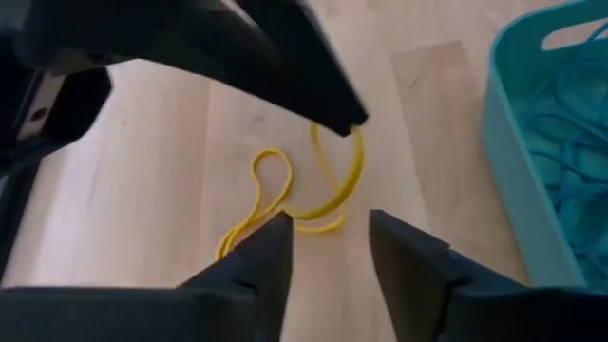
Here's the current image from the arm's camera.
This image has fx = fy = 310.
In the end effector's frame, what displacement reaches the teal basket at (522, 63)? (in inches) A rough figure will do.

4 inches to the right, 2 inches up, 3 inches forward.

